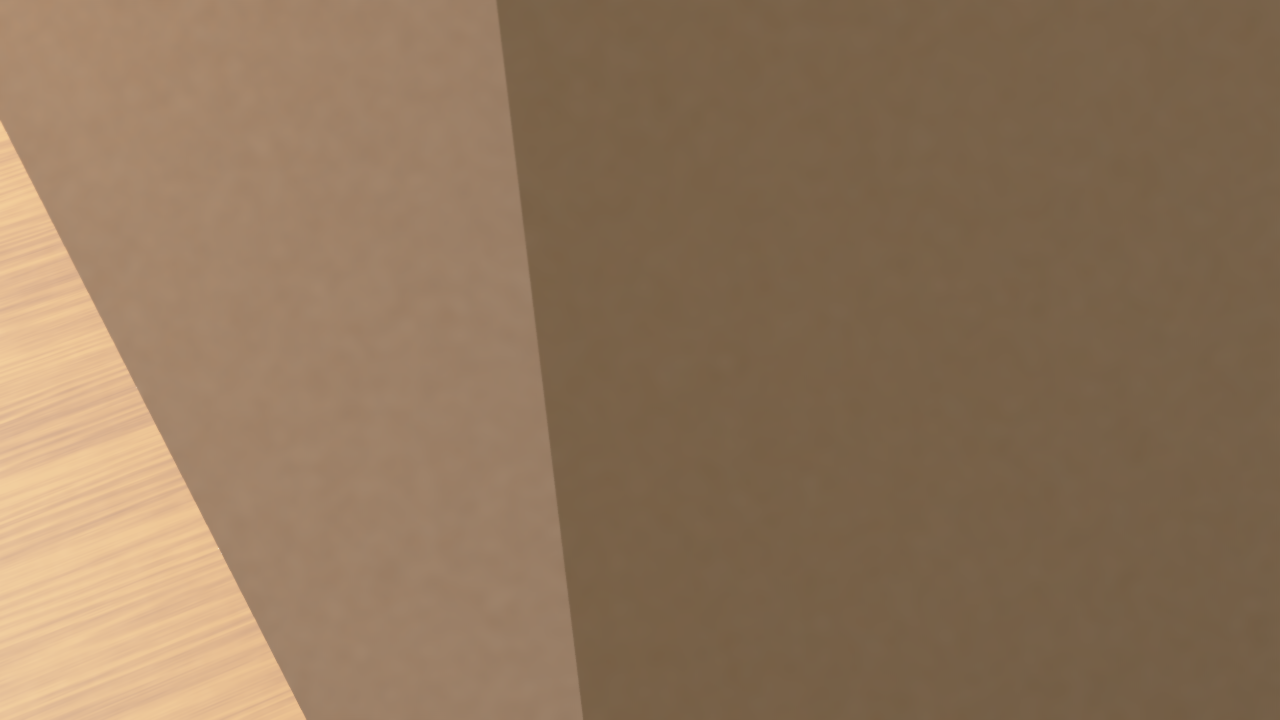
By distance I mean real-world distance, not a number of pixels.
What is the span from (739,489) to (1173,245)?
0.041 meters

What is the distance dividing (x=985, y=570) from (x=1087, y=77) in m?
0.045

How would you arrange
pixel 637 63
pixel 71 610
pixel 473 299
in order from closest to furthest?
pixel 637 63 → pixel 473 299 → pixel 71 610

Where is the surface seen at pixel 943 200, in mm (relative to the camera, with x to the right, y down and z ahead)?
(23, -12, 196)

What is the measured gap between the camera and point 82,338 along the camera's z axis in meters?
0.441

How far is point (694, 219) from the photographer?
188 mm

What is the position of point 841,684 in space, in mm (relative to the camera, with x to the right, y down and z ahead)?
(17, 27, 217)

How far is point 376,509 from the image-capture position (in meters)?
0.263

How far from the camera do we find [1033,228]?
0.661 feet

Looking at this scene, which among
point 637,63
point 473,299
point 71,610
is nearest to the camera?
point 637,63

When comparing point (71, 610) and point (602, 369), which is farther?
point (71, 610)

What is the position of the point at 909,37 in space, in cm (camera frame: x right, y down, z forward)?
(2.0, -2.3, 18.8)

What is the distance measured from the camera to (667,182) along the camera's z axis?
18.5cm

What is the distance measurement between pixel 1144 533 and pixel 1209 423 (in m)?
0.011

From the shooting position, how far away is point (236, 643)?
368 millimetres

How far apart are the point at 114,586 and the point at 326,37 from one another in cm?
17.7

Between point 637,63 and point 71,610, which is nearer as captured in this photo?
point 637,63

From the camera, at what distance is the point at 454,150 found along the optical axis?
194 millimetres

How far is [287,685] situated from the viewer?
0.359 metres

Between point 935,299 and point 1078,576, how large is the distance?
0.035 m

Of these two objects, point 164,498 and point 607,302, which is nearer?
point 607,302

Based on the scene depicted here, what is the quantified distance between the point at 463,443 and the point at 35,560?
0.188 meters

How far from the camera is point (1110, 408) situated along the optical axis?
0.214m
